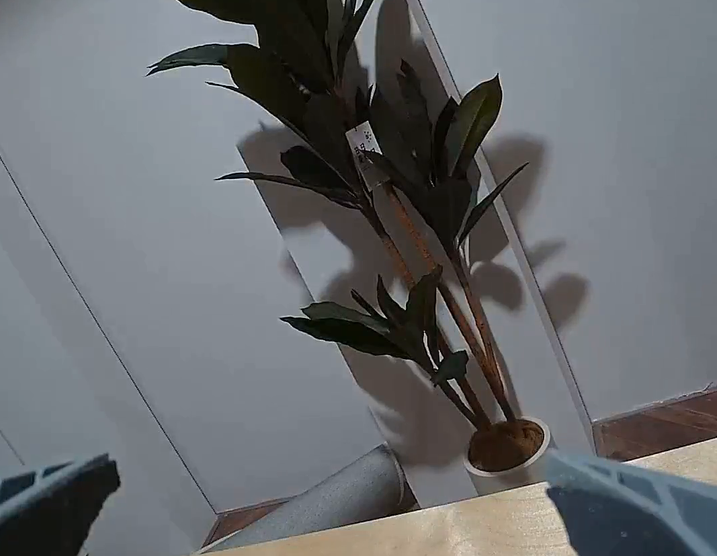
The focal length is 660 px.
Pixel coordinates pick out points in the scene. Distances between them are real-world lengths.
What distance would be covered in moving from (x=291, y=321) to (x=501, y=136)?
68.5 centimetres

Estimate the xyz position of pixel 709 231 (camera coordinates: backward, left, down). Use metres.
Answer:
(-1.556, -0.854, -0.113)

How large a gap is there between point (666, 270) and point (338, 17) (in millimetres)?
1012

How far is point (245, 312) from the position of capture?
6.218 ft

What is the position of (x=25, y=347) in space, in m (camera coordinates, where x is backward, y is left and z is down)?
(-1.889, 1.002, 0.209)

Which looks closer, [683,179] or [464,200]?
[464,200]

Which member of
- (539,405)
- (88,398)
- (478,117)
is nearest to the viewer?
(478,117)

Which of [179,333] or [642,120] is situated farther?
[179,333]

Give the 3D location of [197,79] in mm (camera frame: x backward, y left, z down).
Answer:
(-1649, 414, -511)

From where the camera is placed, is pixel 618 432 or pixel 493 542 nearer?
pixel 493 542

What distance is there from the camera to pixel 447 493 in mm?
1772

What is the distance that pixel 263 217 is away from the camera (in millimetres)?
1763

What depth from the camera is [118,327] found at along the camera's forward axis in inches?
79.64

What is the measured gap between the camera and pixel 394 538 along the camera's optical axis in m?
0.59

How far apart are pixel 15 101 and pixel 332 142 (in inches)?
44.07

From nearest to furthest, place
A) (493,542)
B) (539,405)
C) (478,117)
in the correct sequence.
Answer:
1. (493,542)
2. (478,117)
3. (539,405)

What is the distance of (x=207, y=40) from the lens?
1543mm

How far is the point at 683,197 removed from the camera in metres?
1.54

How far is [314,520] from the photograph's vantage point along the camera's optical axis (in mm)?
1515

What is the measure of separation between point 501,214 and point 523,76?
0.33 metres

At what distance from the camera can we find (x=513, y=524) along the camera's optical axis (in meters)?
0.54

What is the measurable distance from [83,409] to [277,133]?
109.5 cm

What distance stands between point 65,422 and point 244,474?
60.3 centimetres
